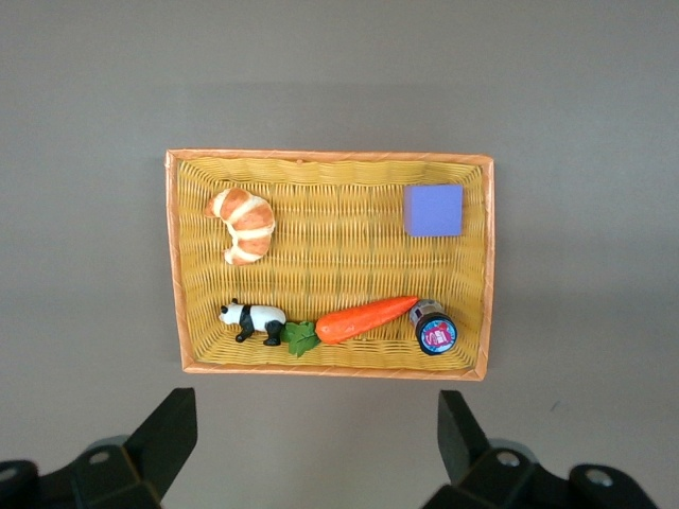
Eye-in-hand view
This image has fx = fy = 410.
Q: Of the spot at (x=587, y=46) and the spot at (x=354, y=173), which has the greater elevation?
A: The spot at (x=354, y=173)
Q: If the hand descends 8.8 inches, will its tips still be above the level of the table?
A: Yes
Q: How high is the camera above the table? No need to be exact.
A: 22 inches
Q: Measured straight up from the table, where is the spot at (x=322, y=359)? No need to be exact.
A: 2 inches
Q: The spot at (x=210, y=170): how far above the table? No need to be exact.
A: 1 inch
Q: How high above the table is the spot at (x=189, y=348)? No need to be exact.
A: 2 inches
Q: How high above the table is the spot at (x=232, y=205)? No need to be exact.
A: 2 inches
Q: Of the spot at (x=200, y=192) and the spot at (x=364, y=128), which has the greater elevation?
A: The spot at (x=200, y=192)
